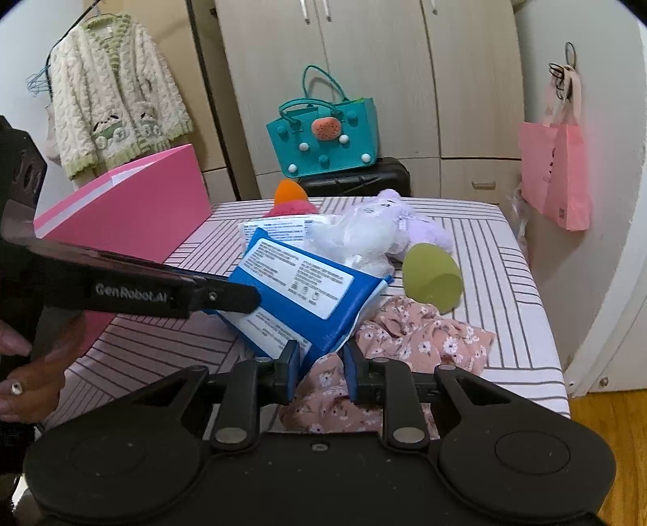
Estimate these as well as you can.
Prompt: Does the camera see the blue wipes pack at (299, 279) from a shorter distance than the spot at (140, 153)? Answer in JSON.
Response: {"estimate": true}

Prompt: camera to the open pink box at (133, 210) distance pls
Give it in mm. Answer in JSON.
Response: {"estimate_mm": 271}

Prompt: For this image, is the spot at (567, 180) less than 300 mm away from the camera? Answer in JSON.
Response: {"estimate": false}

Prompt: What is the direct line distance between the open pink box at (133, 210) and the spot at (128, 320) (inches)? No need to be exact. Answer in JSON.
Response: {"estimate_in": 5}

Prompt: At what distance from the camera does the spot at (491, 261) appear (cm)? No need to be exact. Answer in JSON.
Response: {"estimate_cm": 23}

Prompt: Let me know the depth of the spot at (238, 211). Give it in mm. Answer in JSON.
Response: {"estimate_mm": 407}

